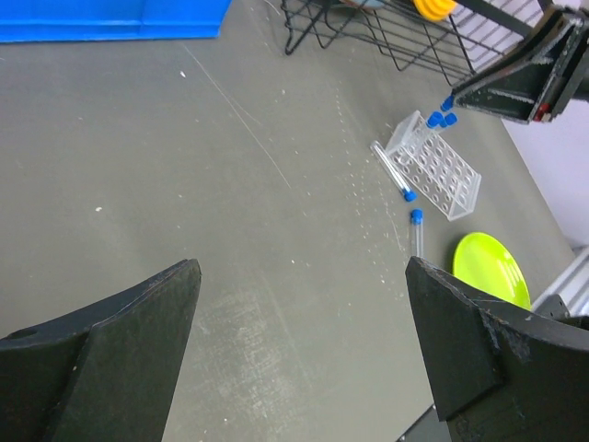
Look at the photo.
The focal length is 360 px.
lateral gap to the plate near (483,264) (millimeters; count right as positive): 246
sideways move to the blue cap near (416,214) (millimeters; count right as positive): 141
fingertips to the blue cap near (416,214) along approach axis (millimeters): 212
